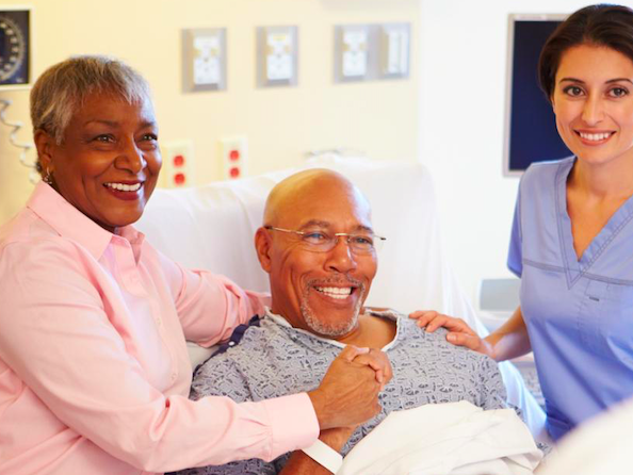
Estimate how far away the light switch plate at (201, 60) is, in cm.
276.2
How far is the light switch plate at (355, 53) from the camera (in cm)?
312.9
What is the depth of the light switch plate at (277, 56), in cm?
294.1
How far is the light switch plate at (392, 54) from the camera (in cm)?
323.6
